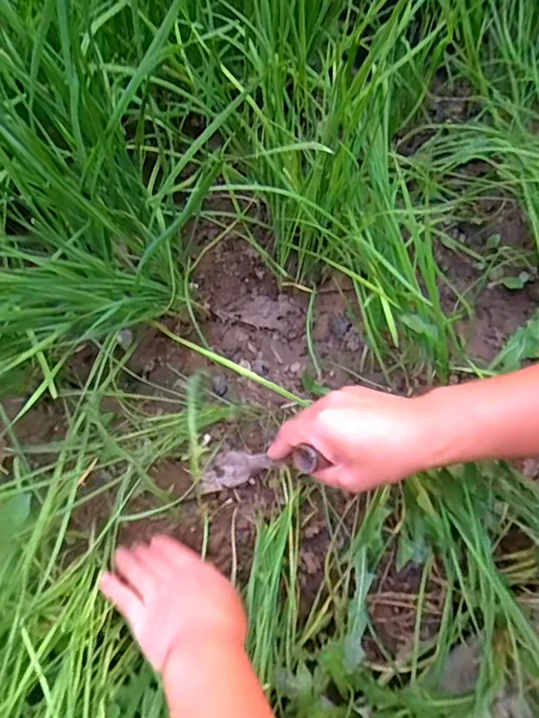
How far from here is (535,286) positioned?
0.578 m

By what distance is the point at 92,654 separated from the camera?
402 millimetres

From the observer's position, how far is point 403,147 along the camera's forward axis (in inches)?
24.71

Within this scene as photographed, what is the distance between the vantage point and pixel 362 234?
488mm

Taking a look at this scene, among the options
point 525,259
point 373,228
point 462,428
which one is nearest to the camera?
point 462,428

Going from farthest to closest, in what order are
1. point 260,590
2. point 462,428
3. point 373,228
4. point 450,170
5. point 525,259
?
point 450,170
point 525,259
point 373,228
point 260,590
point 462,428

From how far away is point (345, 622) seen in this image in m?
0.450

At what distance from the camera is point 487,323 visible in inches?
22.60

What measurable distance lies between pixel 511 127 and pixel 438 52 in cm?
10.9

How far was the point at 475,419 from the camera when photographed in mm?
347

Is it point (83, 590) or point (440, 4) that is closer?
point (83, 590)

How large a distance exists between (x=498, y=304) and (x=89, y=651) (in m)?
0.528

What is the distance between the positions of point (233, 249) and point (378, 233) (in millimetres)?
201

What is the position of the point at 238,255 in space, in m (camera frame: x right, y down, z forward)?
(-0.037, -0.124, 0.610)

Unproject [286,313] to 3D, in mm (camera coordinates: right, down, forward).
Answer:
(20, -54, 598)

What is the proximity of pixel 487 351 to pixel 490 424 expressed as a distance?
24.8 centimetres

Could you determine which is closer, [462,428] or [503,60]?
[462,428]

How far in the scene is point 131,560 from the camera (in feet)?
1.565

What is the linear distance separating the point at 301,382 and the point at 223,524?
174 mm

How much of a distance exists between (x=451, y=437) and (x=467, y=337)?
25.5 centimetres

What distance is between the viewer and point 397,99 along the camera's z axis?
58.6 centimetres

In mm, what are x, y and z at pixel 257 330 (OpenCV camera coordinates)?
(-14, -33, 594)

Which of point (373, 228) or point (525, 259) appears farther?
point (525, 259)
